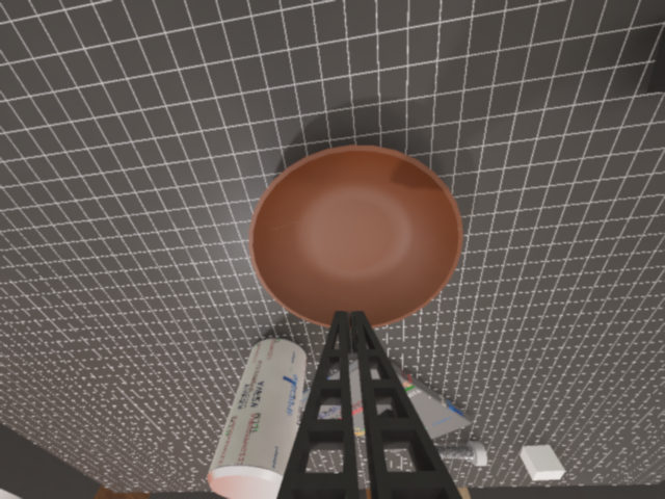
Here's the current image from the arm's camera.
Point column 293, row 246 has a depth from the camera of 0.211 m.
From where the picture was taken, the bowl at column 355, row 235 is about 0.210 m away.
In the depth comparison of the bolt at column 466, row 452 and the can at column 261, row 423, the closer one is the can.
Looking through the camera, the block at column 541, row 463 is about 0.385 m away.
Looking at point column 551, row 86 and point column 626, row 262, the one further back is point column 626, row 262.
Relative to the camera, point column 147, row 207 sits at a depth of 0.206 m.
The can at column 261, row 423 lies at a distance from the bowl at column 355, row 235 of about 0.176 m.
